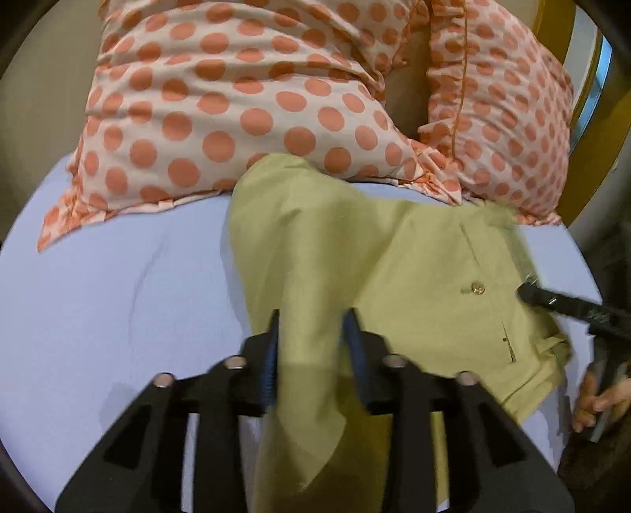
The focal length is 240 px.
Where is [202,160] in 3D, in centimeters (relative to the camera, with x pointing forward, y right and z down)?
(18.0, -9.6, -8.4)

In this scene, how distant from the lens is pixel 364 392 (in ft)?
0.226

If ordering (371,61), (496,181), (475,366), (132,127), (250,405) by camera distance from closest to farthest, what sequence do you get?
(250,405), (475,366), (132,127), (371,61), (496,181)

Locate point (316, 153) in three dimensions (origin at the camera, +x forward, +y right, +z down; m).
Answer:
(0.210, 0.002, -0.097)

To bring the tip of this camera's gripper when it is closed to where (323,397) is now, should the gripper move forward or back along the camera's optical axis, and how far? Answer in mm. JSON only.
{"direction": "back", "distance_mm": 41}

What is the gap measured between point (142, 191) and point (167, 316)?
0.396ft

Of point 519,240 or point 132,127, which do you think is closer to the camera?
point 132,127

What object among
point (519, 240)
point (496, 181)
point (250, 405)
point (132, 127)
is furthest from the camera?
point (496, 181)

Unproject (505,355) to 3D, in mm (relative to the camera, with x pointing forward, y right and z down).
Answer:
(133, 148, 75)

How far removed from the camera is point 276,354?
0.299 ft

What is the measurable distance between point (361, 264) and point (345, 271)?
21mm

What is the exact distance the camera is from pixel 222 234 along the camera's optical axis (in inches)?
7.25

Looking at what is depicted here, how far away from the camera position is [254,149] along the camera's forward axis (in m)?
0.191

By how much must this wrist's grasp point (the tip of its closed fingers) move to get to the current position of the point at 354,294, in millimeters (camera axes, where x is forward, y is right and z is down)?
(14, 24, -13)

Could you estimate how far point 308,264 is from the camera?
11.1cm

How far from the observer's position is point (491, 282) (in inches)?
6.73

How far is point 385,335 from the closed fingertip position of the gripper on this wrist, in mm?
46

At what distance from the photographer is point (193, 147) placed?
0.173m

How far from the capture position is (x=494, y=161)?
0.817 feet

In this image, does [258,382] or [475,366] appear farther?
[475,366]

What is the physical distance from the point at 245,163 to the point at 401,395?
20.2 centimetres

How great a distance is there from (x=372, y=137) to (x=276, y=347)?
222 mm

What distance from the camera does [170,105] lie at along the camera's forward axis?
15.5 cm

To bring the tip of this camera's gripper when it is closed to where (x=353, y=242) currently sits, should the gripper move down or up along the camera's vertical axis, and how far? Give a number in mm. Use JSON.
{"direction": "up", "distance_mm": 44}

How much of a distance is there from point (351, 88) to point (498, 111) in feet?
0.708

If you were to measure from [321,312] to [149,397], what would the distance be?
0.255ft

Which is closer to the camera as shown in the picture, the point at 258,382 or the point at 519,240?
the point at 258,382
